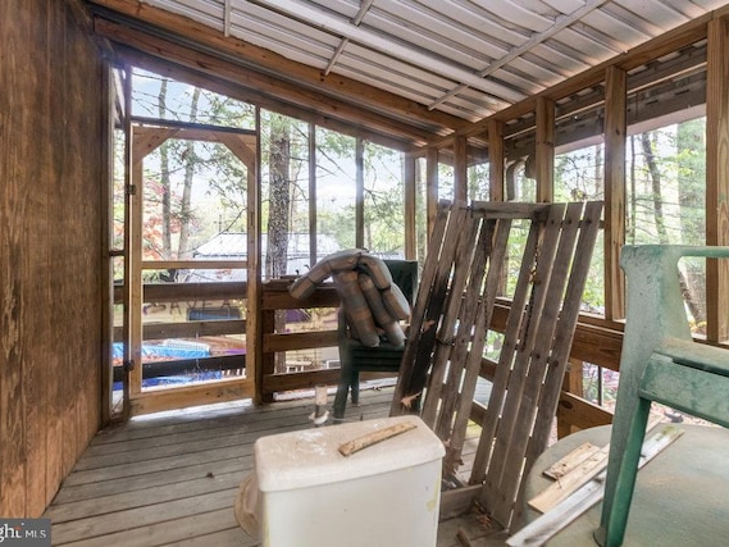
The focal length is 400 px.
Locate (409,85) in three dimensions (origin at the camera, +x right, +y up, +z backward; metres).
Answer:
(0.31, 1.31, -2.74)

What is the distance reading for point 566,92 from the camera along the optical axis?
220 centimetres

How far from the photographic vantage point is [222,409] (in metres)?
3.26

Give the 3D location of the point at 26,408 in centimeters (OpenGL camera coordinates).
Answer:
(-144, -57, -172)

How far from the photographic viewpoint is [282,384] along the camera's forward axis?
11.0ft

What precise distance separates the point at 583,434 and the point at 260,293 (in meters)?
2.59

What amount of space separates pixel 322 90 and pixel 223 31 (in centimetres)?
83

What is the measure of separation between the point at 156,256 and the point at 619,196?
308 centimetres

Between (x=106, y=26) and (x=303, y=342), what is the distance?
2.62 meters

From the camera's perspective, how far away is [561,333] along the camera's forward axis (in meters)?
1.80

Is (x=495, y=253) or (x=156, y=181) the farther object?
(x=156, y=181)

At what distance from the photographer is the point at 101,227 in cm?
280

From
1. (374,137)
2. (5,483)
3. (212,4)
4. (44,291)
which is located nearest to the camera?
(5,483)

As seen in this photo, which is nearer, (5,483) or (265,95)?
(5,483)

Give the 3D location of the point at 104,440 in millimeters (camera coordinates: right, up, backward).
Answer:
(-1747, -1120, -2701)

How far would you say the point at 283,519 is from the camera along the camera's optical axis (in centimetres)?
77

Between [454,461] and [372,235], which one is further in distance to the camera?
[372,235]

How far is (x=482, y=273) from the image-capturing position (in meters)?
2.15

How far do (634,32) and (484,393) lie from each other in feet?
8.32

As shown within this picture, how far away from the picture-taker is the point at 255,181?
320 cm

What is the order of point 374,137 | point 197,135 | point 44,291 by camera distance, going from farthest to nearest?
1. point 374,137
2. point 197,135
3. point 44,291

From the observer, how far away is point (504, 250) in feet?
6.92

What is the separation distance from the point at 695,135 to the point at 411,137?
2.02 m
